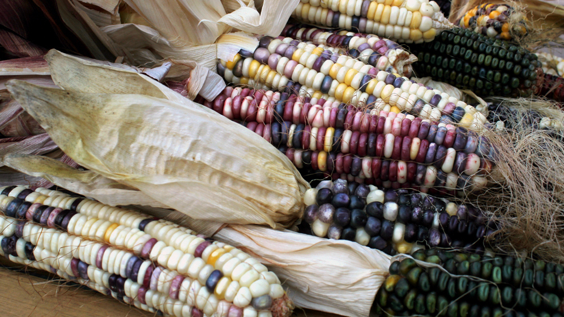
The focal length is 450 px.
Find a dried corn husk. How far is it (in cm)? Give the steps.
Pixel: (170, 154)
Endpoints: (7, 84), (302, 204)
Span in pixels = √((302 − 7)² + (204 − 84)²) = 318 px
True span ≈ 14.2 cm
Depth = focal length × true span ÷ span in pixels = 450 × 14.2 ÷ 318 = 20.1 cm
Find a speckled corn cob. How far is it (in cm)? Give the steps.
Pixel: (340, 79)
Endpoints: (222, 61), (482, 118)
Span in pixels = √((482 − 222)² + (118 − 61)²) = 266 px
True span ≈ 14.9 cm
Depth = focal length × true span ÷ span in pixels = 450 × 14.9 ÷ 266 = 25.2 cm
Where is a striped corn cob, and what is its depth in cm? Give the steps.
Pixel: (364, 142)
Endpoints: (206, 104), (489, 170)
Span in pixels = √((489 − 206)² + (170 − 104)²) = 291 px
True span ≈ 14.3 cm
Depth = focal length × true span ÷ span in pixels = 450 × 14.3 ÷ 291 = 22.1 cm
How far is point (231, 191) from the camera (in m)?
0.206
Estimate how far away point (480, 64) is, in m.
0.295
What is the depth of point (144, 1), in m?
0.246
